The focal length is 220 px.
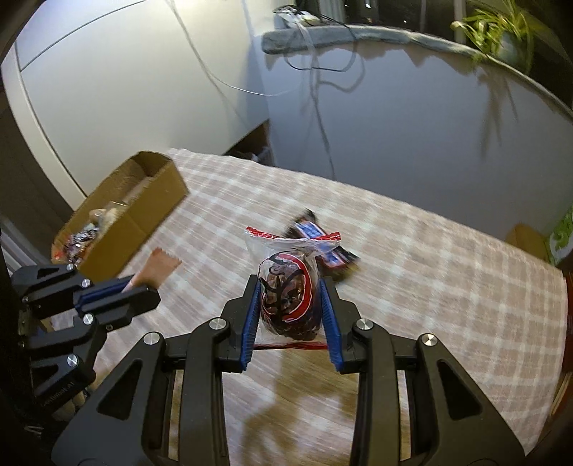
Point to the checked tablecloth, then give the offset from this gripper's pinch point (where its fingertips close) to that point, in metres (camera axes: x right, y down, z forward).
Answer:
(430, 287), offset (0.135, 0.021, 0.044)

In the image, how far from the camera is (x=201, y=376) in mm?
50

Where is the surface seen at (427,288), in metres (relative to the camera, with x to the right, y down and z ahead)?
(0.132, 0.059, 0.174)

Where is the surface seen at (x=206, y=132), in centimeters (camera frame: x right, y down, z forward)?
(-22.4, -25.9, 54.3)

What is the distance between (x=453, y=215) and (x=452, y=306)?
59.2cm

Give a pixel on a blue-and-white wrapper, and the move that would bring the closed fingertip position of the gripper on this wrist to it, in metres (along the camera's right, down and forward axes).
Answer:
(322,247), offset (0.017, -0.025, -0.013)

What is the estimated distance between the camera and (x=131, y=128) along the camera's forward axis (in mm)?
353

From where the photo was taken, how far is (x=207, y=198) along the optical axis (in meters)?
0.30

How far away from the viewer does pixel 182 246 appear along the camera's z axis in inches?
9.97

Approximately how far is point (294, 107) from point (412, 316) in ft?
2.24

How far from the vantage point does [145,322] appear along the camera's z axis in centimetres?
19.1

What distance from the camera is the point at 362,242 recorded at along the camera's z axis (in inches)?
8.60

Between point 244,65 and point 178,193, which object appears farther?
point 244,65

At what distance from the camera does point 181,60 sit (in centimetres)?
37.0

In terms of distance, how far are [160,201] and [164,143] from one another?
0.860 feet

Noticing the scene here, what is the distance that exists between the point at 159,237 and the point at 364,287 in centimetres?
26.4

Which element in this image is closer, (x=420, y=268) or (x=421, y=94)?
(x=420, y=268)

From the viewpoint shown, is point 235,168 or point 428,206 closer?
point 235,168

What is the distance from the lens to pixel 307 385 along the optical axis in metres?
0.14
